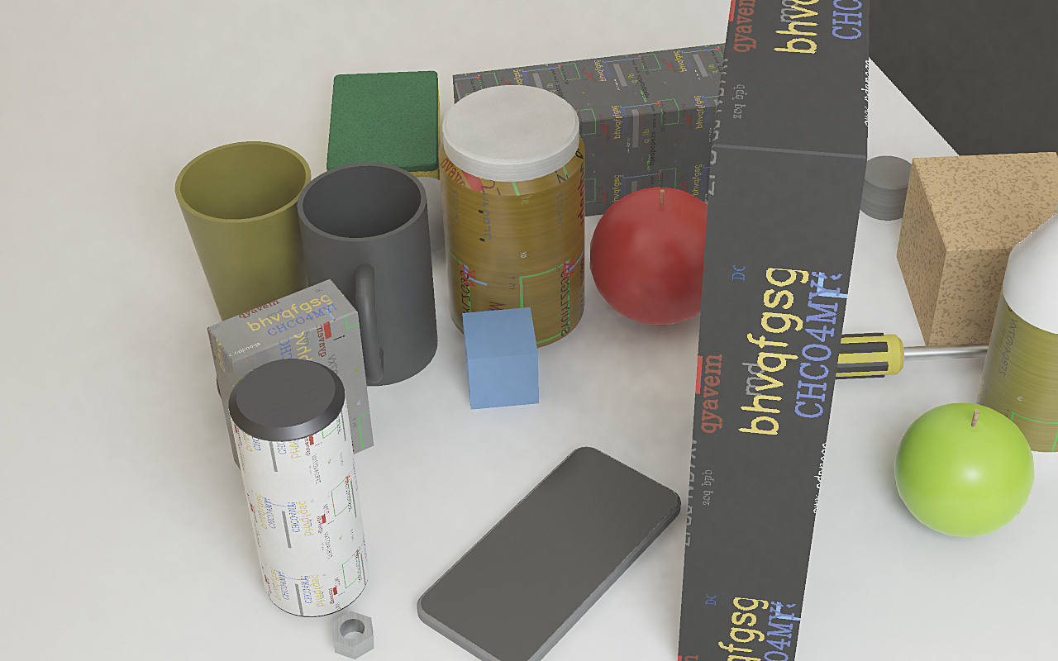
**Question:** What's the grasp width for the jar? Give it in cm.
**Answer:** approx. 7.9 cm

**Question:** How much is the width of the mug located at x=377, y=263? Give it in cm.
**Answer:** approx. 6.9 cm

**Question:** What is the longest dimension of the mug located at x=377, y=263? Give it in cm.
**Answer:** approx. 12.7 cm

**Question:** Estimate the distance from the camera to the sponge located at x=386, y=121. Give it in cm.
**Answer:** approx. 107.4 cm

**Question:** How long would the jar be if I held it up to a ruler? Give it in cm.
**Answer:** approx. 12.5 cm

